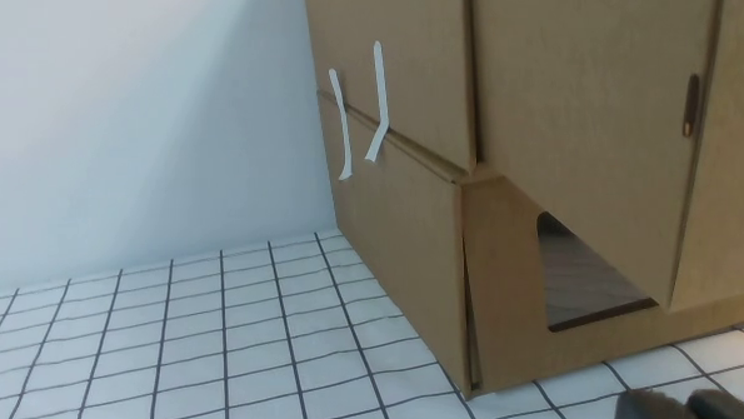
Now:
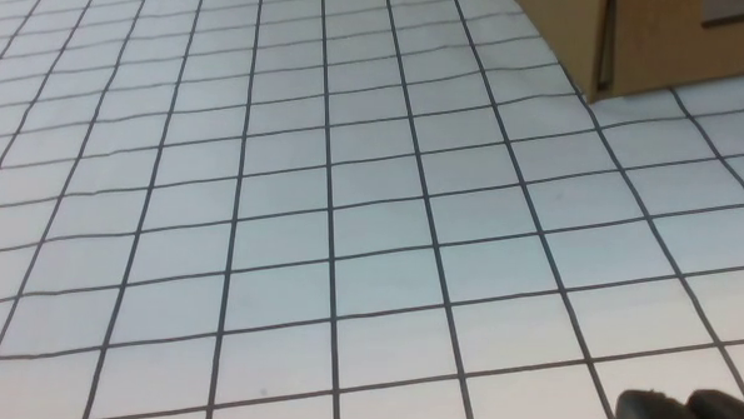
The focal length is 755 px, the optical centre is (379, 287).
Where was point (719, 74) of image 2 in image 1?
[574, 366]
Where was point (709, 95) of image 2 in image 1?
[568, 386]
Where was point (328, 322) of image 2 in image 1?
out of view
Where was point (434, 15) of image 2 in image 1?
[325, 322]
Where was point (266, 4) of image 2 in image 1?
[171, 320]
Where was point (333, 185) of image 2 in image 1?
out of view
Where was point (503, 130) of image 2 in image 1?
out of view
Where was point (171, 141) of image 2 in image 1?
out of view
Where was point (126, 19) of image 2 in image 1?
[33, 344]
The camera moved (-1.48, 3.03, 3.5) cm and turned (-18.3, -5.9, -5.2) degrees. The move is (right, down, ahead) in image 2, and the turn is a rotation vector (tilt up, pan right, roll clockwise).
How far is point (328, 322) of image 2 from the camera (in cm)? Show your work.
Same point in image 1: out of view, so can't triangulate
Estimated depth ≈ 31.9 cm
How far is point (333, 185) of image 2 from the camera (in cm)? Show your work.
Same point in image 1: out of view, so can't triangulate
Estimated depth ≈ 39.3 cm
